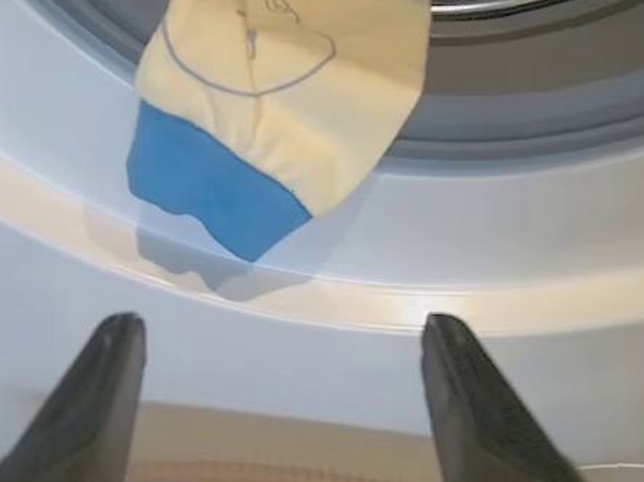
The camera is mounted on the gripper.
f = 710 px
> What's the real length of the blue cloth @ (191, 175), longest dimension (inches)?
2.4 in
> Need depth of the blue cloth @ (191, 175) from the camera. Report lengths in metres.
0.240 m
